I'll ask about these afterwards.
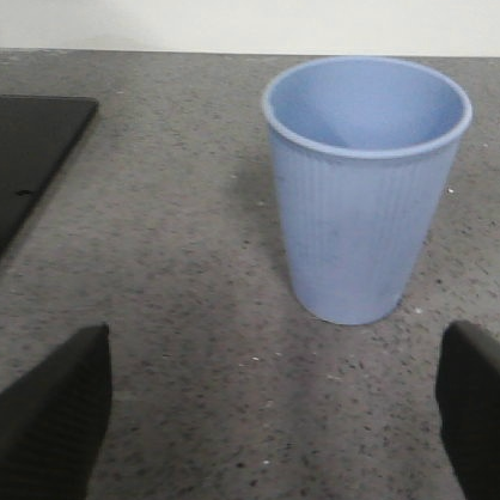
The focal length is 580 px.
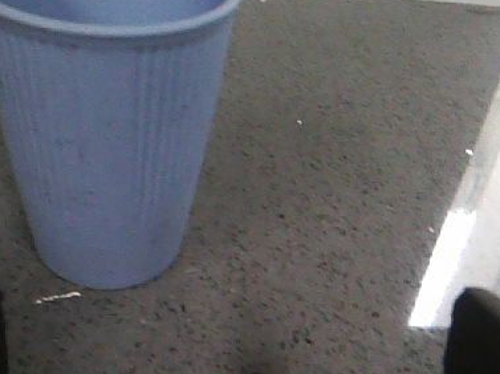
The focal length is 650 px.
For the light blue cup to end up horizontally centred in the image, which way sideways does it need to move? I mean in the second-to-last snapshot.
left
